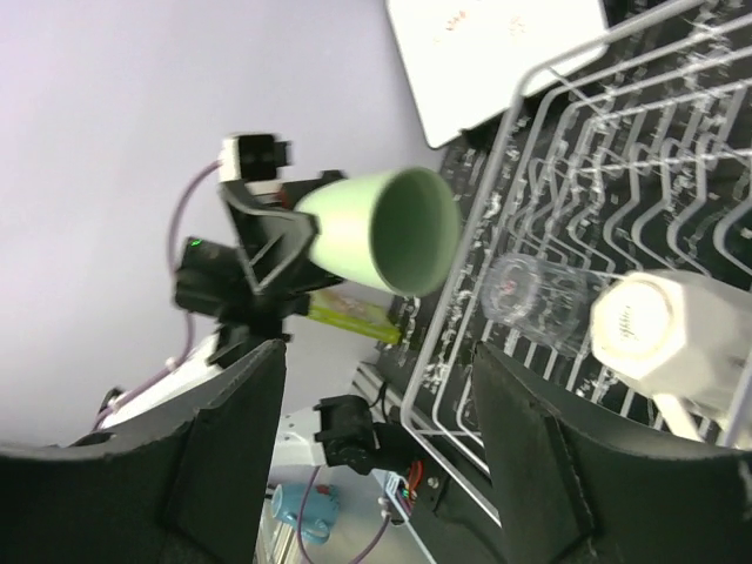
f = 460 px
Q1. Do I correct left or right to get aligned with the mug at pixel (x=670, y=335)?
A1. right

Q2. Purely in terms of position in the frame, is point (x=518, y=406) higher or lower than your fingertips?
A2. Lower

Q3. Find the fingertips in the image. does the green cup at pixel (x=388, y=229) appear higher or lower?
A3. Higher

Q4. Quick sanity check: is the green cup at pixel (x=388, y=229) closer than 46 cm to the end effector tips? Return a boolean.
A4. True

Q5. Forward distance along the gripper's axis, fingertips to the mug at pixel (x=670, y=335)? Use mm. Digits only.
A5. 52

